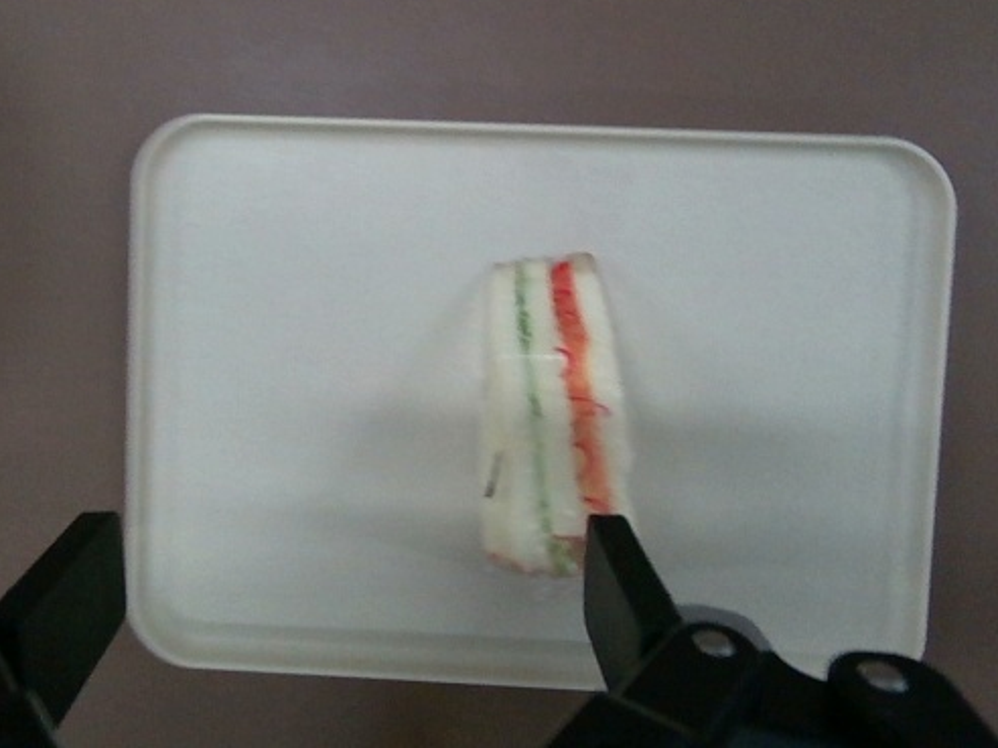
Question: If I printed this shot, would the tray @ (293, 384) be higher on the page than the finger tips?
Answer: Yes.

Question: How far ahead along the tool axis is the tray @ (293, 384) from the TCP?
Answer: 21.1 centimetres along the approach axis.

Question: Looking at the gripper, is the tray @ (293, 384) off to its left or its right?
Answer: Left, no doubt.

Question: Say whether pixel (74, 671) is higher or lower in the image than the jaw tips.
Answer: In the image, pixel (74, 671) appears lower than the jaw tips.

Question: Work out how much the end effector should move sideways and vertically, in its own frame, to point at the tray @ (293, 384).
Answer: You'd move 4.7 centimetres to the left and 3.7 centimetres down.

